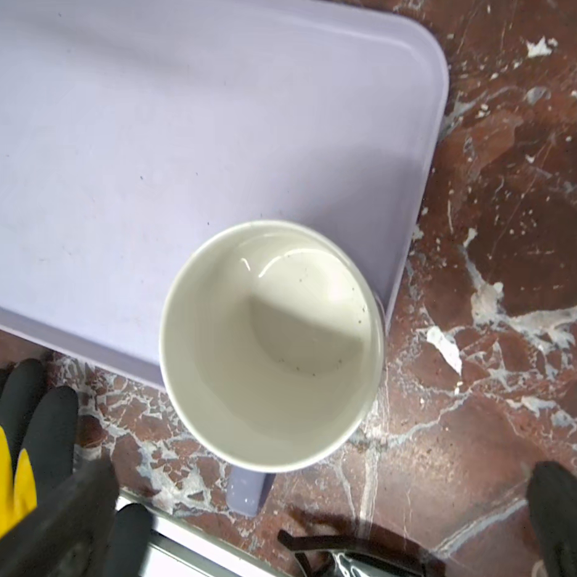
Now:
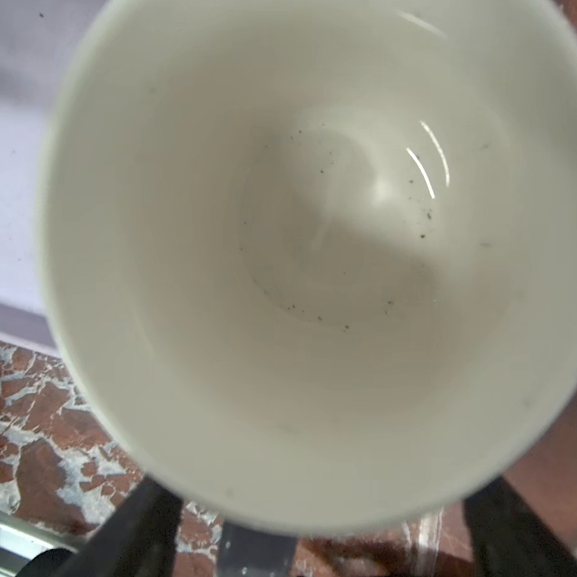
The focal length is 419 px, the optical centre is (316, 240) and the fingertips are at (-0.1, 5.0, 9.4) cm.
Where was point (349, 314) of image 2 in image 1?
[316, 367]
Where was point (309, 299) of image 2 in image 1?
[293, 357]
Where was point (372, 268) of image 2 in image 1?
[329, 340]
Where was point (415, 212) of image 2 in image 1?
[355, 307]
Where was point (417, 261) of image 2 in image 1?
[355, 337]
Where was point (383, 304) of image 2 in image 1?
[336, 362]
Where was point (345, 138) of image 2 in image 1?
[313, 261]
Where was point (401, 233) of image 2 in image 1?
[346, 320]
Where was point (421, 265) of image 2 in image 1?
[358, 339]
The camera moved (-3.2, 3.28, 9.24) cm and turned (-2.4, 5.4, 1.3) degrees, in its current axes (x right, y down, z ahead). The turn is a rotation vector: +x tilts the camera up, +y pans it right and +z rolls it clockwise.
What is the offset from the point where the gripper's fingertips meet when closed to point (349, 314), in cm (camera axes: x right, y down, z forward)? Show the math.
Match in image 1: (316, 367)
Lens distortion: small
Corrected for the turn = (316, 367) rotated by (2.4, -5.4, -1.3) degrees = (279, 349)
Disparity in x = 279 - 349 = -70 px
Pixels from centre = 279 - 316 = -37 px
Depth = (focal length * move right - pixels from centre * move ahead) / disparity = (419 * (-3.2) - (-37) * 9.24) / (-70) = (-1340.8 - (-341.88)) / (-70) = -998.92 / (-70) = 14.3 cm
Right of the camera ~ 1.1 cm
Down from the camera ~ 2.3 cm
Offset = (right, down, depth) - fingertips = (1.1, 2.3, 14.3) - (-0.1, 5.0, 9.4) = (1.2, -2.7, 4.9) cm
Would closing now pinch that exact spot? no
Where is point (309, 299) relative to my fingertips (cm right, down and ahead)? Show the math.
Match in image 1: (293, 357)
Lens distortion: small
Corrected for the turn = (293, 357) rotated by (2.4, -5.4, -1.3) degrees = (256, 340)
Disparity in x = 256 - 309 = -53 px
Pixels from centre = 256 - 316 = -60 px
Depth = (focal length * move right - pixels from centre * move ahead) / disparity = (419 * (-3.2) - (-60) * 9.24) / (-53) = (-1340.8 - (-554.4)) / (-53) = -786.4 / (-53) = 14.8 cm
Right of the camera ~ -0.2 cm
Down from the camera ~ 1.9 cm
Offset = (right, down, depth) - fingertips = (-0.2, 1.9, 14.8) - (-0.1, 5.0, 9.4) = (-0.1, -3.1, 5.4) cm
Would closing now pinch that exact spot? no
